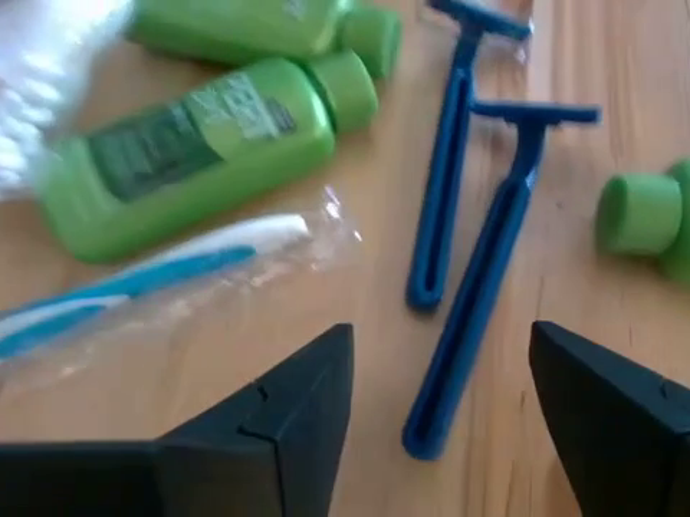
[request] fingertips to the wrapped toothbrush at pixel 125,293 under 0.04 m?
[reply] No.
